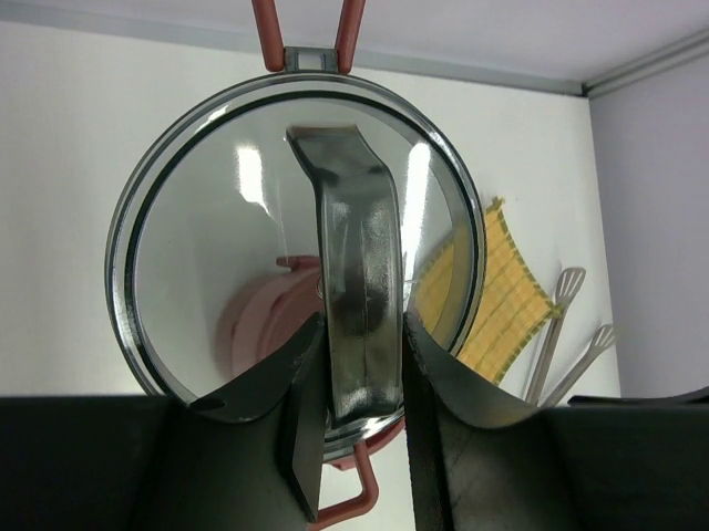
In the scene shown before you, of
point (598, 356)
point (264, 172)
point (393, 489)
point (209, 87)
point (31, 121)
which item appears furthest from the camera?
point (598, 356)

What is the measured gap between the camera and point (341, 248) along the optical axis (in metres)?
0.118

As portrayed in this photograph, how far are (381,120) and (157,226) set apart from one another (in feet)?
0.291

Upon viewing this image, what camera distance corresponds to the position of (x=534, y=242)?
0.683 m

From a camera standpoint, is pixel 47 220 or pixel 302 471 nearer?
pixel 302 471

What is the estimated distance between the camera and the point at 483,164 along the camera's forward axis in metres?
0.635

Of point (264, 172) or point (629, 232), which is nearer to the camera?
point (264, 172)

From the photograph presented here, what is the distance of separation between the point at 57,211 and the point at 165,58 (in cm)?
18.2

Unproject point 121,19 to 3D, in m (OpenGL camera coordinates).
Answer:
(-0.227, 0.234, -0.405)

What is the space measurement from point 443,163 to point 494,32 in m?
0.465

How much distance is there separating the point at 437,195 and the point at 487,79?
56.4 centimetres

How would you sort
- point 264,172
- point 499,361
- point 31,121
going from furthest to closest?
point 499,361 → point 31,121 → point 264,172

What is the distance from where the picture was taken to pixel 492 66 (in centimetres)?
64.6

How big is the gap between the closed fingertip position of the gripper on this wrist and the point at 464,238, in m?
0.059

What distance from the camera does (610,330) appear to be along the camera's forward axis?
29.66 inches

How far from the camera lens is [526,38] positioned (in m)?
0.563

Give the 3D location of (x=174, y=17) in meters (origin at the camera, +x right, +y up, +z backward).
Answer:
(-0.182, 0.244, -0.419)

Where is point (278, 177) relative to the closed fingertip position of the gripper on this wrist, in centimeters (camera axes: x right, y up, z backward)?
(-3.1, 5.2, -0.9)

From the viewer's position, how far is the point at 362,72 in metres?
0.538

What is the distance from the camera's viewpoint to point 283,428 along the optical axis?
6.4cm

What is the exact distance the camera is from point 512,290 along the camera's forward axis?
2.117 ft

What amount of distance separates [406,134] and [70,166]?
0.354 m

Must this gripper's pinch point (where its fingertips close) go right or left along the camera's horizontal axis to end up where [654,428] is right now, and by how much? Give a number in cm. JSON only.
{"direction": "right", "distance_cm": 2.1}

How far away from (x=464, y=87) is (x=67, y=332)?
0.573m

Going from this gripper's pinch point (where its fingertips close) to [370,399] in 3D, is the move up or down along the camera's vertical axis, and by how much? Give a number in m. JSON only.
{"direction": "down", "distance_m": 0.020}

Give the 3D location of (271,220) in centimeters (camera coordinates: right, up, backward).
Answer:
(-3.3, 1.7, -16.2)

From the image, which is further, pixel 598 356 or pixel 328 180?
pixel 598 356
